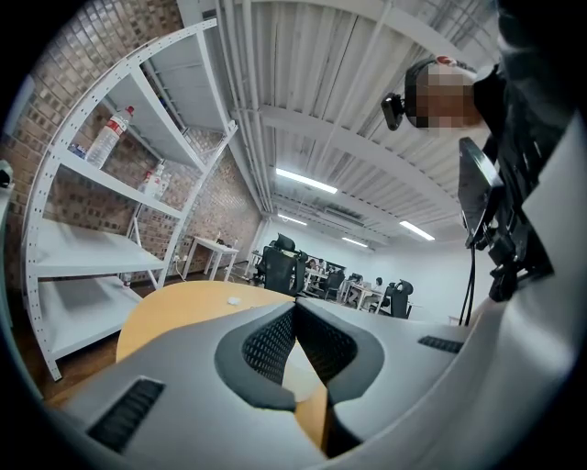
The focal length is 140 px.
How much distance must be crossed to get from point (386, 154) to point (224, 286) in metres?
2.448

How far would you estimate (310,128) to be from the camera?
155.0 cm

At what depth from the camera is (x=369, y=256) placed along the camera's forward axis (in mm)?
4554

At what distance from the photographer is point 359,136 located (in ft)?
5.320

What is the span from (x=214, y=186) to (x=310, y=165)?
6.336 feet

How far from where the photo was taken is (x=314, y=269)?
4.446m

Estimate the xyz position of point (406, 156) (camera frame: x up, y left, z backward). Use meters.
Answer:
(1.224, -1.740, -1.636)

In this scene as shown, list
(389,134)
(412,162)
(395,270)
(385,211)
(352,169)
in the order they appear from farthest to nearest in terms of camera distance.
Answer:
(395,270), (385,211), (352,169), (412,162), (389,134)

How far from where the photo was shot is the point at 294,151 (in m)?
2.455

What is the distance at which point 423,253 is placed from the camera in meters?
3.267

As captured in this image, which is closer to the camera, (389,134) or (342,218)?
(389,134)

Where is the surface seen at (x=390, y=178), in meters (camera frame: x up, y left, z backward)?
(1.080, -1.820, -2.235)

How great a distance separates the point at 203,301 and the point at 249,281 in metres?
3.191

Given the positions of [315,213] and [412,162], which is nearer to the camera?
[412,162]

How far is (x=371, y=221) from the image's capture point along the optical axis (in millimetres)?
4057

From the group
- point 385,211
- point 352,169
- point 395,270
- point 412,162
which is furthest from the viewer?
point 395,270

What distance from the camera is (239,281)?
120.46 inches

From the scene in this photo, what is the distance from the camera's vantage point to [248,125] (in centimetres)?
160.8

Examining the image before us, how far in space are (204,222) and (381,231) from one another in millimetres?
5074

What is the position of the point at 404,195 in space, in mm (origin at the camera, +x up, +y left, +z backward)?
(862, -2350, -2475)

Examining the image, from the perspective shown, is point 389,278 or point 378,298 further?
point 389,278

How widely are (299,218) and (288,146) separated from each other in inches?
97.13

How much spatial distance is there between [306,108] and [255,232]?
4.210 m
